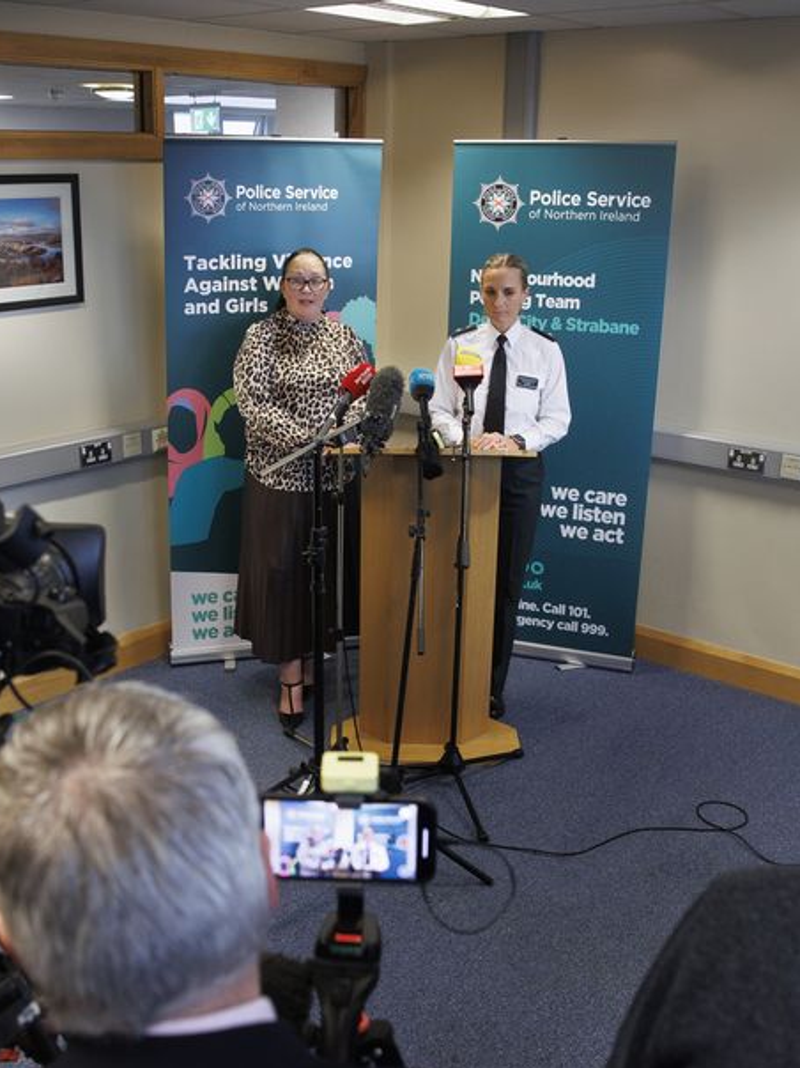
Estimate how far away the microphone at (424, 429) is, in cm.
333.5
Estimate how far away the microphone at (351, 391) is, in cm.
345.9
